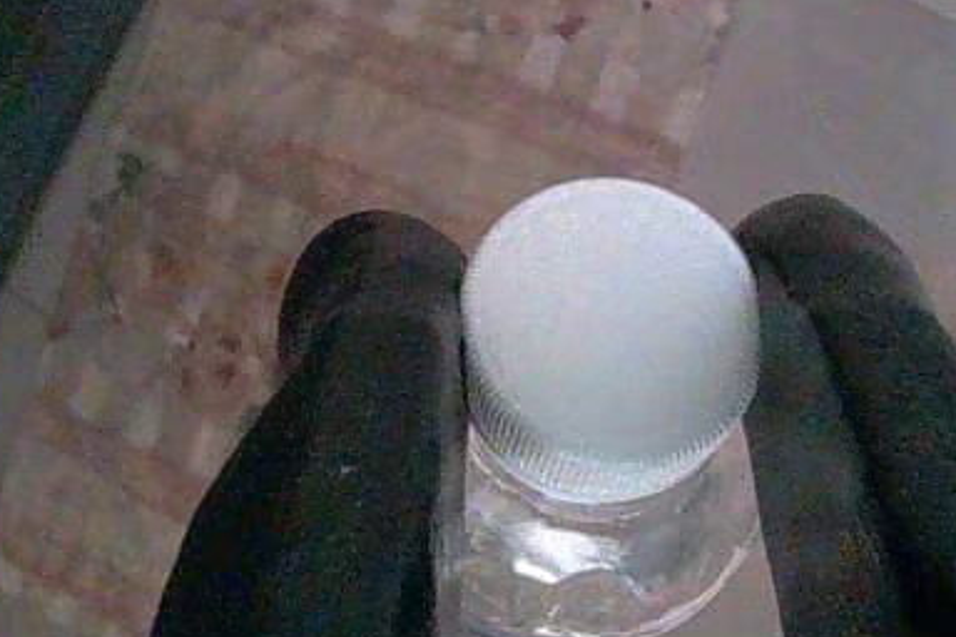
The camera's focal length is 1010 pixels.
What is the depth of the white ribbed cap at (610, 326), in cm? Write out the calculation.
True span ≈ 2.9 cm
Opposite edges: (599, 179), (624, 499)
Apparent span = sqrt((624 - 599)^2 + (499 - 179)^2) = 321 px
Depth = focal length * true span / apparent span = 1010 * 2.9 / 321 = 9.1 cm
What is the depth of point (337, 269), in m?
0.086
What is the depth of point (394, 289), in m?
0.081
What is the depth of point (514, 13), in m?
0.696
